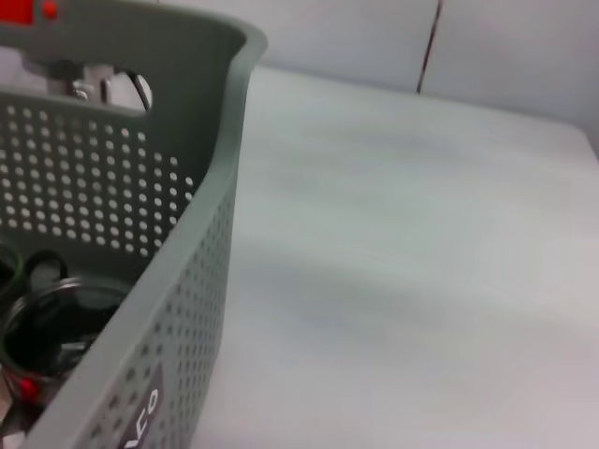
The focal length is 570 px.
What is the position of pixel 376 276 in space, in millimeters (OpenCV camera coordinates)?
(64, 37, 434)

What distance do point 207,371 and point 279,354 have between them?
7.0 cm

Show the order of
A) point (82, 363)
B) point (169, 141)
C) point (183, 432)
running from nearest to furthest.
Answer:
point (82, 363) < point (183, 432) < point (169, 141)

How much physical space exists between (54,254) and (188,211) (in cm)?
18.4

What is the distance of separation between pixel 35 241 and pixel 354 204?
0.877 feet

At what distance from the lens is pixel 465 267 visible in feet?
1.503

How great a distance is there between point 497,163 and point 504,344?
29.3 centimetres

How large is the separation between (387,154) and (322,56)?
249 mm

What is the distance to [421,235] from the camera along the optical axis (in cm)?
49.0

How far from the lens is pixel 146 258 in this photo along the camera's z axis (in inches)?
14.53

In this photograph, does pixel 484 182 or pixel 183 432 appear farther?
pixel 484 182

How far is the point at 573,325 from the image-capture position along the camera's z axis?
414mm

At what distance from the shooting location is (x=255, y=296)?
0.398 meters

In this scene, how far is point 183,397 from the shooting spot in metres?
0.246

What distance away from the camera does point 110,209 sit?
1.173 feet

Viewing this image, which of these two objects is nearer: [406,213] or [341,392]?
[341,392]

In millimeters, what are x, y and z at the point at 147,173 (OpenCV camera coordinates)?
(-86, -32, 338)

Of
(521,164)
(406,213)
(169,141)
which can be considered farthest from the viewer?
(521,164)

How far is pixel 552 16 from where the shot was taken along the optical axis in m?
0.709

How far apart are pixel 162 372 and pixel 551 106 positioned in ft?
2.353

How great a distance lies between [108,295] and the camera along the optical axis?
32.2 centimetres

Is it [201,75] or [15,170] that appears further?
[15,170]

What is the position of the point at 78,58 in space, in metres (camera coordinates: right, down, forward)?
(-0.115, -0.091, 0.309)
